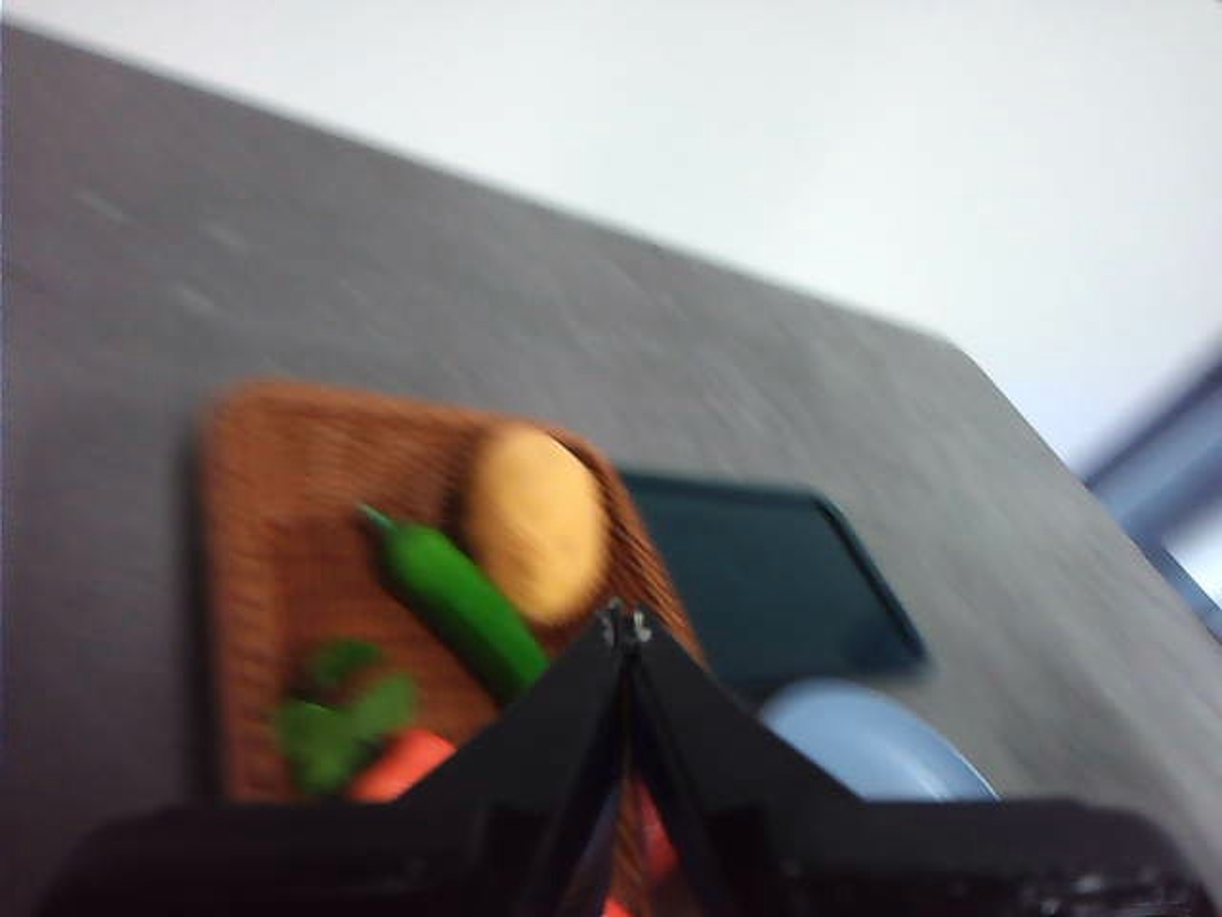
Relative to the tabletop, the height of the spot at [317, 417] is 54 mm.
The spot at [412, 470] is 34 mm above the tabletop.
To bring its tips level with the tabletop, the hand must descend 220 mm.
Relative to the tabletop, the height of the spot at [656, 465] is 0 mm.
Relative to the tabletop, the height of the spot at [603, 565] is 48 mm.
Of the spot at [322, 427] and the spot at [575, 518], the spot at [322, 427] is lower.
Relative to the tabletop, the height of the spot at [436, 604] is 33 mm.
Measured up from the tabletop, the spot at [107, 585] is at 0 mm.
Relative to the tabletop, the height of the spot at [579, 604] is 34 mm.
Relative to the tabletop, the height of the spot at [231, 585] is 61 mm.
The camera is 309 mm above the tabletop.
